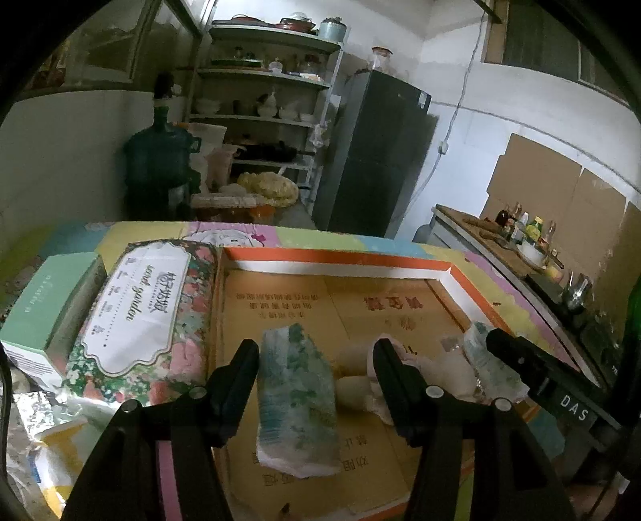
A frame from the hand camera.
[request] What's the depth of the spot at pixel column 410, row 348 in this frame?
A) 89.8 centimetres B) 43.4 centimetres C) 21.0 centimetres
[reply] C) 21.0 centimetres
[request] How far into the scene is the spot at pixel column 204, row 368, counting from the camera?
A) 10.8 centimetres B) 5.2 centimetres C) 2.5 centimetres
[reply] A) 10.8 centimetres
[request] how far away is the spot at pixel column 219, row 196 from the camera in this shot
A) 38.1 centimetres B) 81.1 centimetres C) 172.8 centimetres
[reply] B) 81.1 centimetres
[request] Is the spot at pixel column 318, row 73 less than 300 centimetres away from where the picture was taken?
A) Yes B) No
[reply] A) Yes
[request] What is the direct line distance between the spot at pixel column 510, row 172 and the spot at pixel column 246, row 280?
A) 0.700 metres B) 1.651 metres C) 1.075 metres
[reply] B) 1.651 metres
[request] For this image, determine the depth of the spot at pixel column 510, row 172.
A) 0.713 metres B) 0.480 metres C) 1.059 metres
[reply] C) 1.059 metres
